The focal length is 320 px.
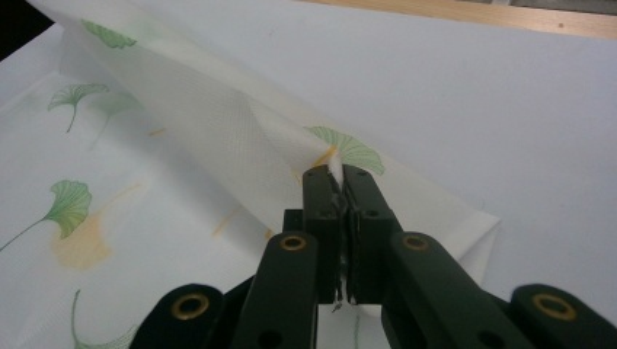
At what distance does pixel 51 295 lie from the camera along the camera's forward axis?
0.577 feet

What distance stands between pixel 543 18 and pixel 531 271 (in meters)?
0.224

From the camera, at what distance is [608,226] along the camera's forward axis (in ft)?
0.478

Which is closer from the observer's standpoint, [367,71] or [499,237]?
[499,237]

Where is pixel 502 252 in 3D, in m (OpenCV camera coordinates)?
(0.091, 0.037, 0.147)

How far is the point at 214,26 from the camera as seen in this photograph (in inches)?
11.82

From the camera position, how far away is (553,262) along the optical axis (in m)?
0.141

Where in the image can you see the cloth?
(220, 122)

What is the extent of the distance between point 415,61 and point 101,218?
23.8cm

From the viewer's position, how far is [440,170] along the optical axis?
0.177m

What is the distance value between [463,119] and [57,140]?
30.0 cm

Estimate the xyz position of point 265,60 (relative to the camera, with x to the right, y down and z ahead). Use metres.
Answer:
(-0.035, -0.094, 0.260)

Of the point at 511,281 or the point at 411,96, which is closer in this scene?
the point at 511,281

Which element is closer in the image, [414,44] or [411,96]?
[411,96]

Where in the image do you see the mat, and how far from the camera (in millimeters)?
(416,205), 167 millimeters

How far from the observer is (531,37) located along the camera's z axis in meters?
0.224

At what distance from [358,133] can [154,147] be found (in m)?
0.144

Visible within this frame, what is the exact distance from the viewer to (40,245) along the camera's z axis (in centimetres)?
19.7

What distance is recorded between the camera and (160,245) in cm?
18.2
